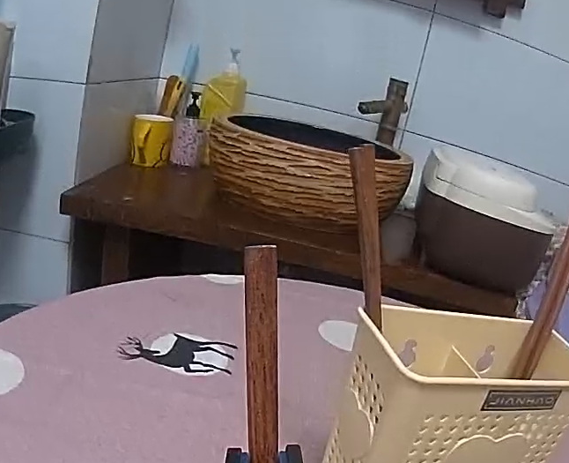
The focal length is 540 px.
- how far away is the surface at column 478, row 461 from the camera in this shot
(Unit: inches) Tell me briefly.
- About 10.0 in from the camera.
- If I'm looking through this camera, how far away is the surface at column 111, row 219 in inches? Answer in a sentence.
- It's about 33.8 in away.
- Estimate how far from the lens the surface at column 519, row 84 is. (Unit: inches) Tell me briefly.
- Around 46.4 in.
